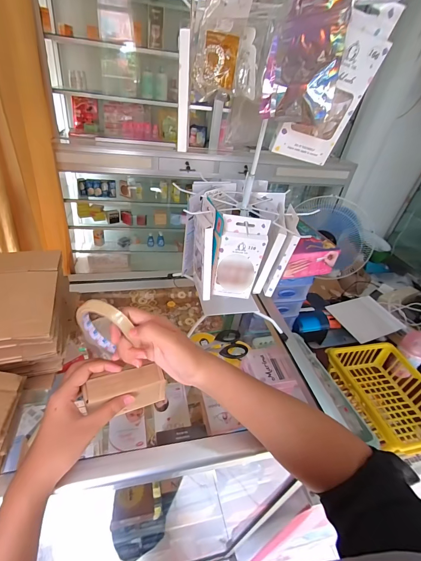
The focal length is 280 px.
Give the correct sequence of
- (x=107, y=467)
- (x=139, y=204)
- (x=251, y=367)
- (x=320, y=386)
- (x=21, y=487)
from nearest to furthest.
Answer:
(x=21, y=487) < (x=107, y=467) < (x=320, y=386) < (x=251, y=367) < (x=139, y=204)

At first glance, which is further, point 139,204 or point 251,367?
point 139,204

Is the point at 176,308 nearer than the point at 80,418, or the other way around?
the point at 80,418

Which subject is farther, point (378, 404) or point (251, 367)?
point (378, 404)

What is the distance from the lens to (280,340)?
1.735ft

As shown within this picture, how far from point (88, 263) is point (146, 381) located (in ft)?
5.941

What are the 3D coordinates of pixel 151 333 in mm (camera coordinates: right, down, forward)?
(-68, 59, 309)

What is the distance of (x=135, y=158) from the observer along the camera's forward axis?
1.634 m

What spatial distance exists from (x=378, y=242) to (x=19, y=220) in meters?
2.603

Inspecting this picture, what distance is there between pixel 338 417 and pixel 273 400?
14.4cm

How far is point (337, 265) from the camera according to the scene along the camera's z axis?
219.7 cm

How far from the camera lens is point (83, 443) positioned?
0.303 metres

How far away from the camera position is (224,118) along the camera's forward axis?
164.7 centimetres

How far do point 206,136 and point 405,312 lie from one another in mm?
1435

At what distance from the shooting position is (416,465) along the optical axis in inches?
24.42

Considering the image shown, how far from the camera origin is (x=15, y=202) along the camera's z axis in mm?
1056

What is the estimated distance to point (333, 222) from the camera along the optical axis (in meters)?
1.381

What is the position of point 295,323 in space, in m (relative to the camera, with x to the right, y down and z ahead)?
(0.230, 0.116, 0.790)

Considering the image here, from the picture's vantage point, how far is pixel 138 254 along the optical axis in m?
2.016

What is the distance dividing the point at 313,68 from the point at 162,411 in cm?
58.7

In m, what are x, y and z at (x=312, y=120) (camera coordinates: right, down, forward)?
(0.092, -0.147, 0.260)

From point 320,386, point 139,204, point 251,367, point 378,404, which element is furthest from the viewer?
point 139,204

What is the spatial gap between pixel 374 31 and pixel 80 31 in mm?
2007
